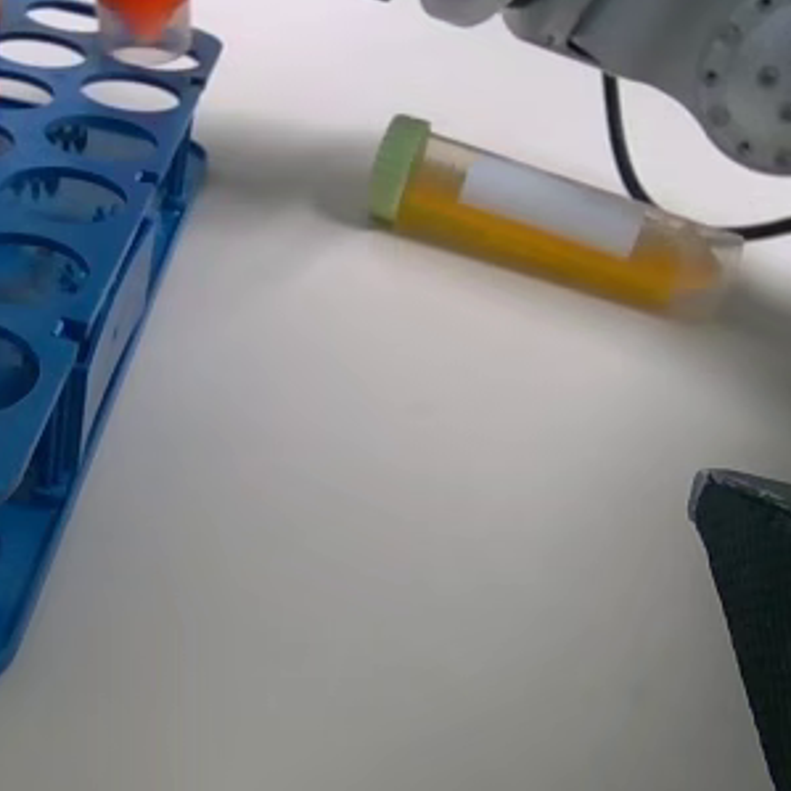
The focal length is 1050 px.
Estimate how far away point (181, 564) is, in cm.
20.8
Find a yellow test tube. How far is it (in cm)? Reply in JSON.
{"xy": [485, 205], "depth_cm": 33.1}
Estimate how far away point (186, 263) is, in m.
0.306
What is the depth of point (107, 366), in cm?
22.9
